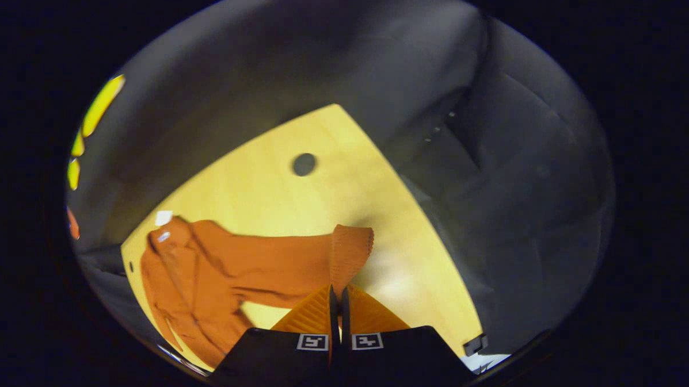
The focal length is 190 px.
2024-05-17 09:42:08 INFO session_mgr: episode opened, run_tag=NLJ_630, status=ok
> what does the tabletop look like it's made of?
Light wood or wood laminate
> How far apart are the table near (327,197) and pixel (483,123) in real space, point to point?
Best guess: 48.3 cm.
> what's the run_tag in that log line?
The run_tag is NLJ_630.
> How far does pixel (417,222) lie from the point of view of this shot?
Its depth is about 28.3 cm.
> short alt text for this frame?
Gripper holding a garment's sleeve
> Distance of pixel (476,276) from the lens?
That's 66.9 cm.
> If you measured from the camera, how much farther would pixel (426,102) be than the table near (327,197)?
by 8.5 cm
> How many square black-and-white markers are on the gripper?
There are two markers on the gripper.
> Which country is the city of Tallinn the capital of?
Tallinn is the capital of Estonia.
